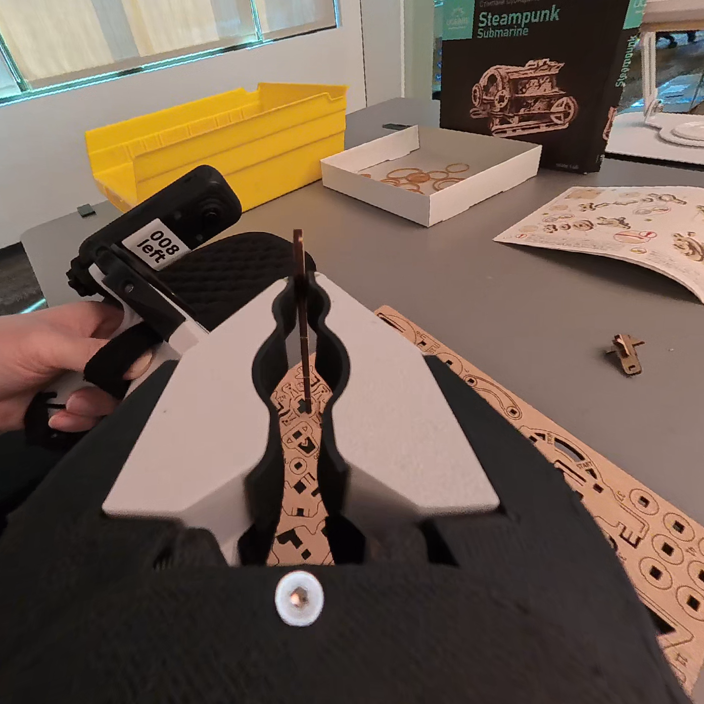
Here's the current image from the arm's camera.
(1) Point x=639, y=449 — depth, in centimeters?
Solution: 21.9 cm
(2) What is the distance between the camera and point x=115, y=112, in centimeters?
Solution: 218.7 cm
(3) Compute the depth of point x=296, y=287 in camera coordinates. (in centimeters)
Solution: 13.3 cm
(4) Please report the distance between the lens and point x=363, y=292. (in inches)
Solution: 13.0 in
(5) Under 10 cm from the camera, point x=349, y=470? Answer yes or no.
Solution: yes
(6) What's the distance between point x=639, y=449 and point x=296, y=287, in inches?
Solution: 7.4 in
